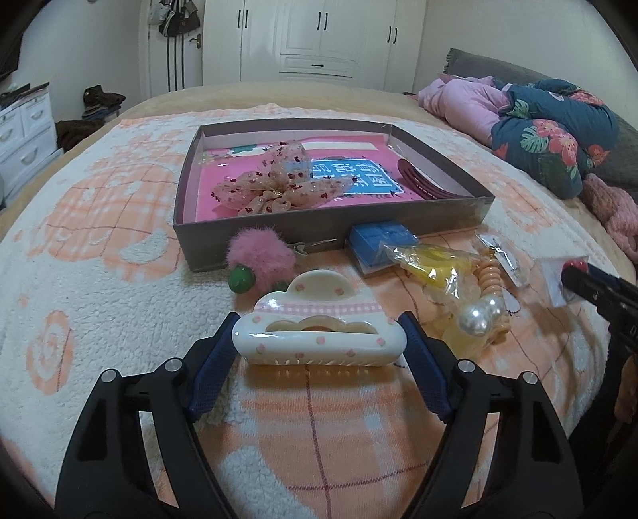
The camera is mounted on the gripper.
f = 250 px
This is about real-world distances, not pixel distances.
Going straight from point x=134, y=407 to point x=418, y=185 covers 30 cm.
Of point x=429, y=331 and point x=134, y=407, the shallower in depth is point x=134, y=407.
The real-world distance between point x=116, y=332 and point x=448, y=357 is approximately 17 cm.
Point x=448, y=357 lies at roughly 7 cm from the camera.
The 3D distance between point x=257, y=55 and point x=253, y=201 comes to 261 cm.
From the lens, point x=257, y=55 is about 181 cm away.
